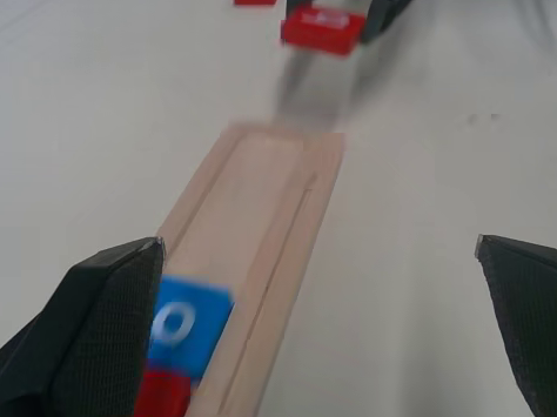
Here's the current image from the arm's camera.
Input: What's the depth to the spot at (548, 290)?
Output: 3.0 in
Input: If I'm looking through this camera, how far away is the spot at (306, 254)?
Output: 7.0 in
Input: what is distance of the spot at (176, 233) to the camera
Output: 7.5 in
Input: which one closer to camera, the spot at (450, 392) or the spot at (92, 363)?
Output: the spot at (92, 363)
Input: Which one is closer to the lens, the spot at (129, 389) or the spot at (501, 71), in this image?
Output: the spot at (129, 389)
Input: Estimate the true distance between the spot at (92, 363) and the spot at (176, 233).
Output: 4.8 in
